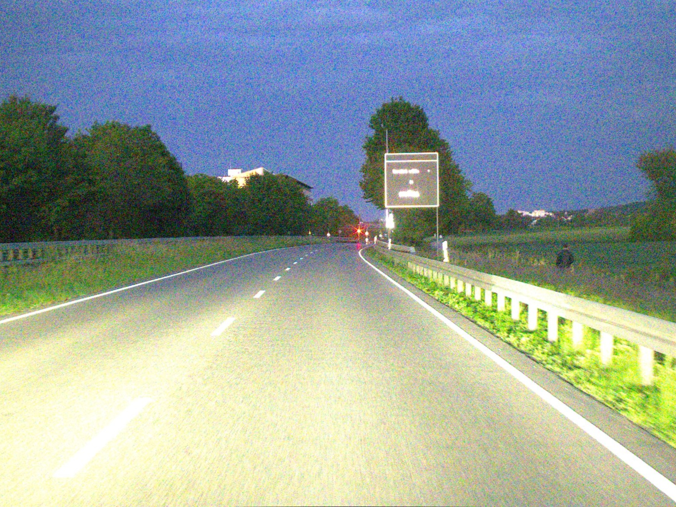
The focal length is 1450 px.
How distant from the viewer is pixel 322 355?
17461 mm

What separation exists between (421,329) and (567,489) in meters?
13.5

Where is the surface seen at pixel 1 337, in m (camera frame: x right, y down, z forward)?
(-4.48, 1.11, 19.28)

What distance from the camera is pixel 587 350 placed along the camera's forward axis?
59.5 ft

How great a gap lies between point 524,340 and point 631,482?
11.2 metres

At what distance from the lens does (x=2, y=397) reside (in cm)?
1301

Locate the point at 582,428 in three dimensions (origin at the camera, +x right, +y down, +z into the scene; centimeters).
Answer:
(189, 134, 1116)

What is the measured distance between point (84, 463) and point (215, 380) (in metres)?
5.12

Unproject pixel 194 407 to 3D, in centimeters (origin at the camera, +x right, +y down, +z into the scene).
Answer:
(-123, 131, 1240)

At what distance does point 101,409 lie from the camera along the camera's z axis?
1208 cm

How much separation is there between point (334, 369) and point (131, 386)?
2555mm

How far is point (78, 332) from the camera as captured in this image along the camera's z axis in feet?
68.2

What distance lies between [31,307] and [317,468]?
701 inches

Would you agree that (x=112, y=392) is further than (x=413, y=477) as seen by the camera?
Yes

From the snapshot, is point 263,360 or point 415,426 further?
point 263,360

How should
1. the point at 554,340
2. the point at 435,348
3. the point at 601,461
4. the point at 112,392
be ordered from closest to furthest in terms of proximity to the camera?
the point at 601,461 → the point at 112,392 → the point at 435,348 → the point at 554,340

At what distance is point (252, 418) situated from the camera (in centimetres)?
1161

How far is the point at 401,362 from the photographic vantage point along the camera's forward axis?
54.4 feet

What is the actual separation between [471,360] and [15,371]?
521 cm

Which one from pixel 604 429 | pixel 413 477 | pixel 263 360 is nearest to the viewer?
pixel 413 477

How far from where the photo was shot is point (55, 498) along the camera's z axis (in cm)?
824

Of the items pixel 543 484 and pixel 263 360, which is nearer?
pixel 543 484

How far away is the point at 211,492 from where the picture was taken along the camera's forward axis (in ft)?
27.7
